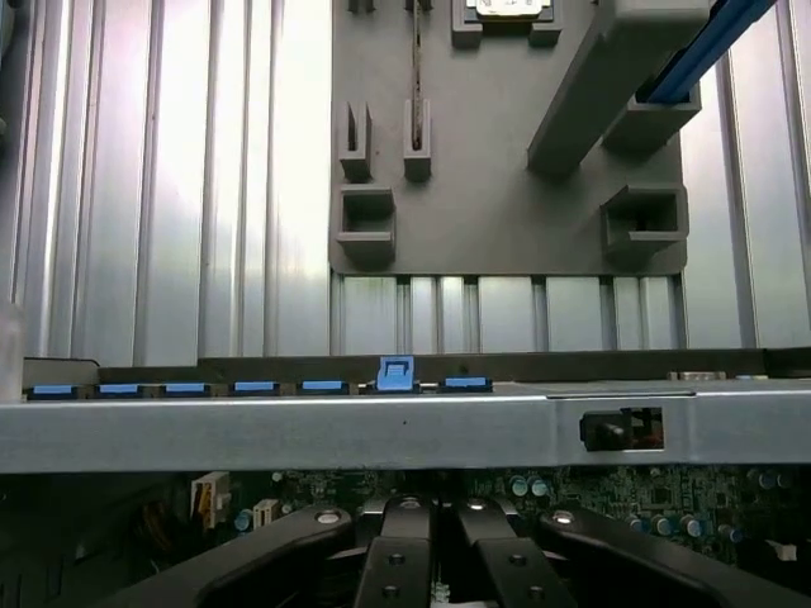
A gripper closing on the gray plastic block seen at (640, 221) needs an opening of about 0.046 metres.
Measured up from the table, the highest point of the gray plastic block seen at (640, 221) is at 0.044 metres.
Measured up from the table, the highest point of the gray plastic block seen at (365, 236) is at 0.042 metres.
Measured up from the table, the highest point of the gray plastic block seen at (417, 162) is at 0.028 metres.
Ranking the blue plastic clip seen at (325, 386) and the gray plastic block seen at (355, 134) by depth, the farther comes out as the gray plastic block.
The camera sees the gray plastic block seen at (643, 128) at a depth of 0.280 metres.
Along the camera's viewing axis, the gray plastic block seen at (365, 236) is 0.261 metres out.
